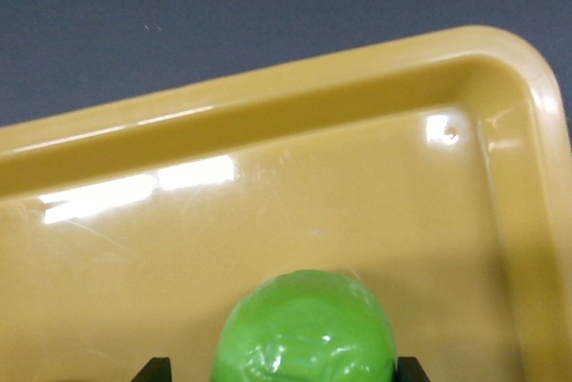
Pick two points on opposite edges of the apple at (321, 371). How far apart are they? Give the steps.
Real size ~ 6.5 cm
Edge pixels: (212, 371), (396, 371)
Apparent size = 396 - 212 = 184 px
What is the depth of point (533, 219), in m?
0.169
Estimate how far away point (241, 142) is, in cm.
18.8
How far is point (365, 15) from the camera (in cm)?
18.7
